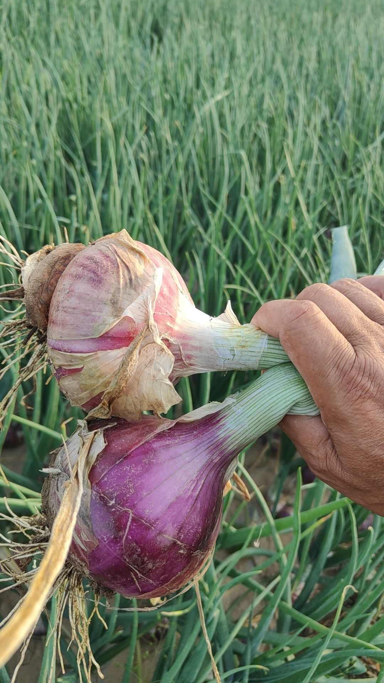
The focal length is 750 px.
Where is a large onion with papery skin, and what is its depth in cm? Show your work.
Location: (164, 487)
Edge pixels: (74, 565), (295, 370)
Size in the image = sqrt((295 - 74)^2 + (565 - 370)^2) = 295 px
Real size: about 16.0 cm
Distance = focal length * real size / size in the image = 750 * 16.0 / 295 = 40.7 cm
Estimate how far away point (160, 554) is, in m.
0.397
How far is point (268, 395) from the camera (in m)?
0.432
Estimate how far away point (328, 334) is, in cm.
41.4
